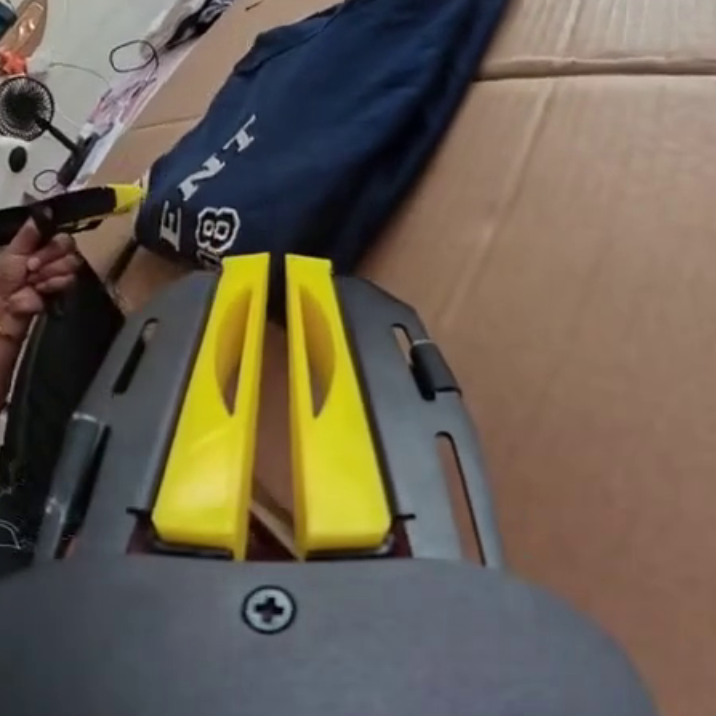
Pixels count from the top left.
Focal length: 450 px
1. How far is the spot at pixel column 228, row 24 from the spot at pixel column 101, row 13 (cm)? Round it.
115
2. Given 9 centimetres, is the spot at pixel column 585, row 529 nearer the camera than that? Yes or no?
No
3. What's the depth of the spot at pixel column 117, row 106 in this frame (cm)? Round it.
135
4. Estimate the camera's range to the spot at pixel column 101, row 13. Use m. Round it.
1.40
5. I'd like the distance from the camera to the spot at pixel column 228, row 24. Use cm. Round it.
92
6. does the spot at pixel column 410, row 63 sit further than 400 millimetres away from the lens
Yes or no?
No
